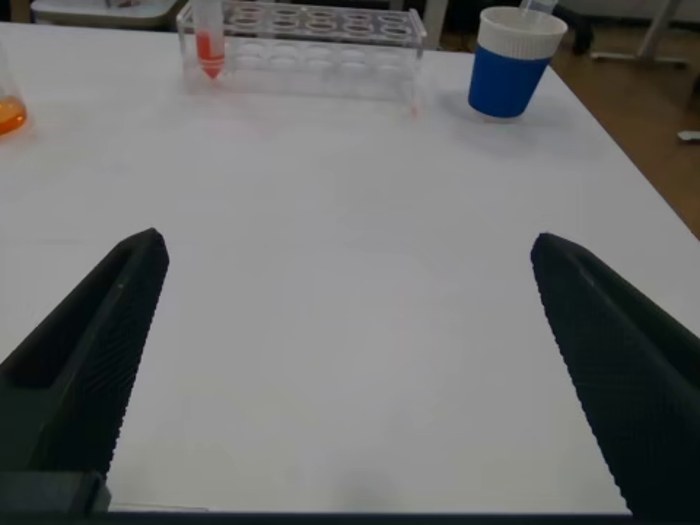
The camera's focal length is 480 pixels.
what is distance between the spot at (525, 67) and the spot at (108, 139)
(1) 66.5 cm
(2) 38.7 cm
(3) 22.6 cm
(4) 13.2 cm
(2) 38.7 cm
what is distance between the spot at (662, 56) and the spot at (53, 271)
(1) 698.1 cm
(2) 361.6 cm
(2) 361.6 cm
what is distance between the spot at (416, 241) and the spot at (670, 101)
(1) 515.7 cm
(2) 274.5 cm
(2) 274.5 cm
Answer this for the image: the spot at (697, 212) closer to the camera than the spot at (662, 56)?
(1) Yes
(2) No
(1) Yes
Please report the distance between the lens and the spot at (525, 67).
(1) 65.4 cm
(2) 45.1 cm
(2) 45.1 cm
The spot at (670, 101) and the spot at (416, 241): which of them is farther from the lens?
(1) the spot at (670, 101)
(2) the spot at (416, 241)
(1) the spot at (670, 101)
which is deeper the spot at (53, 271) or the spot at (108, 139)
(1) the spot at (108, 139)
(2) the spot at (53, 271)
(1) the spot at (108, 139)
